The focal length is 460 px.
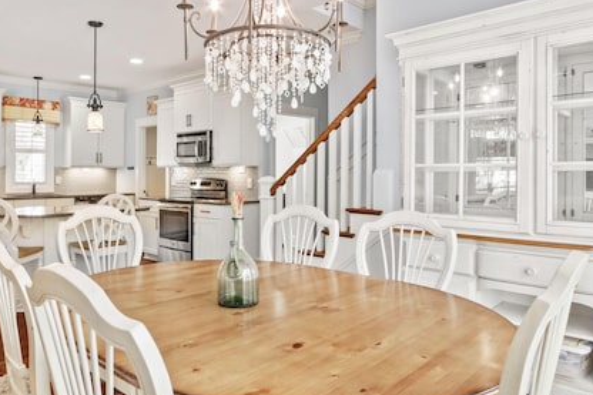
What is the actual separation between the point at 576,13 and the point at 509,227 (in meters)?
1.14

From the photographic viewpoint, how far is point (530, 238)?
264cm

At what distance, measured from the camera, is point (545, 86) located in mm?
2608

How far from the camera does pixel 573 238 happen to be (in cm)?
254

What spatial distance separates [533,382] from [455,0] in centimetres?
262

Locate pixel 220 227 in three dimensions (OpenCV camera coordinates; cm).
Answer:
(-88, 34, 525)

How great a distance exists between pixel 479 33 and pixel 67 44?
160 inches

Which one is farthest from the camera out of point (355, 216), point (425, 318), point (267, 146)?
point (267, 146)

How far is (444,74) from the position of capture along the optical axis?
2.95 m

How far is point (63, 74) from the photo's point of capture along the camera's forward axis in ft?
20.1

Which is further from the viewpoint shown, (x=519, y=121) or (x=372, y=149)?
(x=372, y=149)

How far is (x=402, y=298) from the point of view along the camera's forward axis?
174 cm

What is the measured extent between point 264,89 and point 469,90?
137 cm

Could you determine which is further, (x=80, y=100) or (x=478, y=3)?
(x=80, y=100)

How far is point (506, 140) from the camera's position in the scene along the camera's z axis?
9.06 feet

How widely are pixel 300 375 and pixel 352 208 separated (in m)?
2.32

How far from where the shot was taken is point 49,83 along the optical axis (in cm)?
657

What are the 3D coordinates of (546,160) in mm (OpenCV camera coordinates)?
(1315, -200, 2624)

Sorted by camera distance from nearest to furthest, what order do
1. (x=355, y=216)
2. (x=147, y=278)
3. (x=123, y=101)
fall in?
(x=147, y=278), (x=355, y=216), (x=123, y=101)

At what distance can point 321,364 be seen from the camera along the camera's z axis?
1129 mm

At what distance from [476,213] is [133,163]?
229 inches

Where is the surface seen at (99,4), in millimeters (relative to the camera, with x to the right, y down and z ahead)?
(-1618, -1575, 3609)

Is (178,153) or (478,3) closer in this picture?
(478,3)
